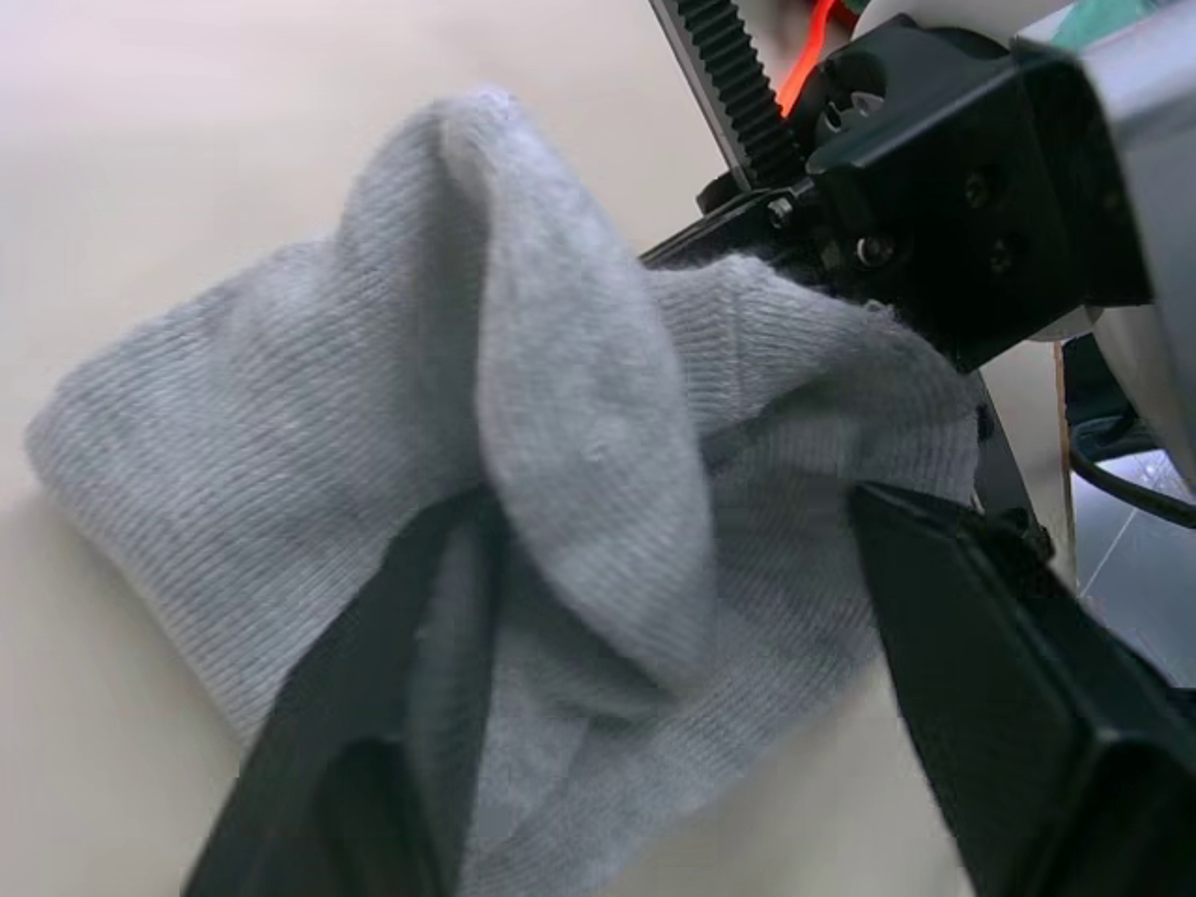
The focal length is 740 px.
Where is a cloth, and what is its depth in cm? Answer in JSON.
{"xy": [669, 428], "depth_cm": 8.4}
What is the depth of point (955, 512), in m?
0.08
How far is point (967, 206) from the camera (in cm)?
8.9
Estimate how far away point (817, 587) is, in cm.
10.7
